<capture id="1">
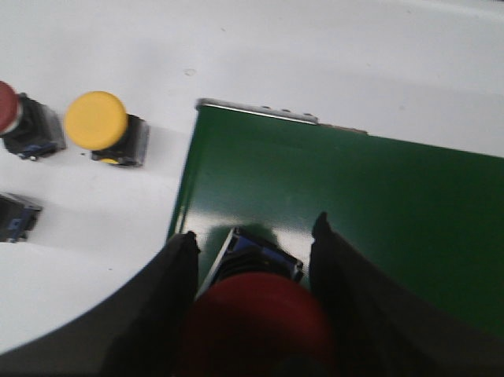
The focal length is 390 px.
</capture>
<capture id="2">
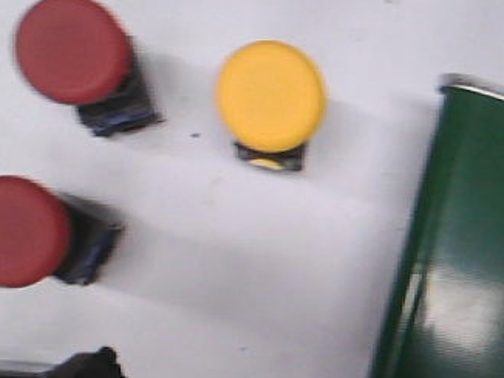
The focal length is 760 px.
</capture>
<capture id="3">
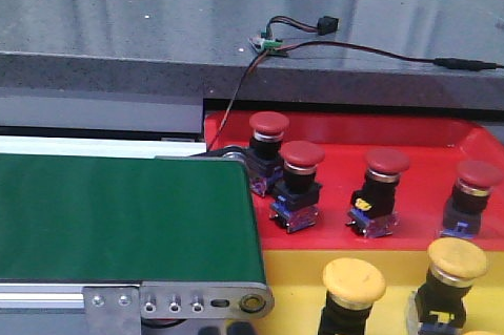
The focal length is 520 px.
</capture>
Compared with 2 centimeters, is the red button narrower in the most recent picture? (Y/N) N.
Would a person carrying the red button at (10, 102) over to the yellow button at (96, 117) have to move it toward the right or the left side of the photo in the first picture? Right.
